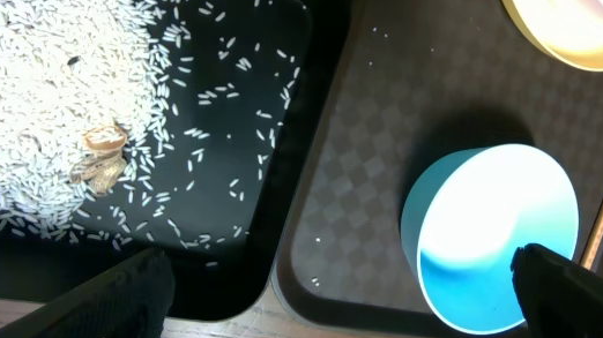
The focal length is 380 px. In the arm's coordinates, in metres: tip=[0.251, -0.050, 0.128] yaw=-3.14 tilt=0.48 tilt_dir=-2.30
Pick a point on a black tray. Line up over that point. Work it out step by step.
Black tray: pixel (28, 269)
Spot straight below the gripper: (262, 167)
Error right in the image ≈ -0.116 m
Error up in the image ≈ -0.044 m
Image right, in the arm's axes = (cos(yaw), sin(yaw)) = (cos(-3.14), sin(-3.14)) = (-1.000, -0.002)
Image up, in the arm's axes = (-sin(yaw), cos(yaw)) = (0.002, -1.000)
Move = error right × image right + error up × image up = -0.116 × (-1.000, -0.002) + (-0.044) × (0.002, -1.000) = (0.116, 0.044) m
New position = tip + move = (0.251, -0.050) + (0.116, 0.044) = (0.367, -0.006) m
Length of the move = √(0.116² + 0.044²) = 0.124 m
Already lined up (within 0.02 m)? 0.124 ≥ 0.02, so no
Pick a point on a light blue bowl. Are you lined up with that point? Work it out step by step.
Light blue bowl: pixel (490, 205)
Spot straight below the gripper: (262, 167)
Error right in the image ≈ 0.162 m
Error up in the image ≈ -0.035 m
Image right, in the arm's axes = (cos(yaw), sin(yaw)) = (cos(-3.14), sin(-3.14)) = (-1.000, -0.002)
Image up, in the arm's axes = (-sin(yaw), cos(yaw)) = (0.002, -1.000)
Move = error right × image right + error up × image up = 0.162 × (-1.000, -0.002) + (-0.035) × (0.002, -1.000) = (-0.162, 0.035) m
New position = tip + move = (0.251, -0.050) + (-0.162, 0.035) = (0.089, -0.015) m
Length of the move = √((-0.162)² + 0.035²) = 0.166 m
Lined up (within 0.02 m)? 0.166 ≥ 0.02, so no
